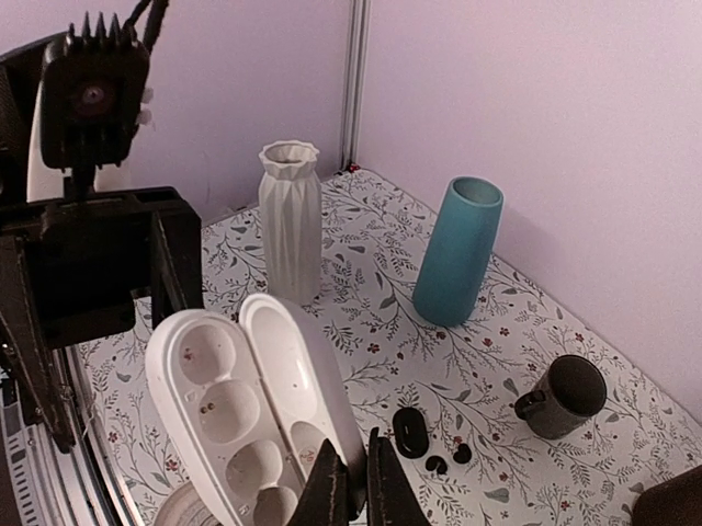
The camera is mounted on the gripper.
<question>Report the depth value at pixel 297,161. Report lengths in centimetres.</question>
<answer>44.9 centimetres.</answer>
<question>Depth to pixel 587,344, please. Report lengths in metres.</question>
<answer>0.537 metres.</answer>
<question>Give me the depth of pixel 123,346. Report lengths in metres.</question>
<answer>0.473 metres.</answer>
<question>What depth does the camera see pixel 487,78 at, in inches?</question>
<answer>21.4 inches.</answer>
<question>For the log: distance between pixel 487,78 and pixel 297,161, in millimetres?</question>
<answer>357 millimetres.</answer>
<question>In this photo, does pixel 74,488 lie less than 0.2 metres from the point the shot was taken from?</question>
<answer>No.</answer>
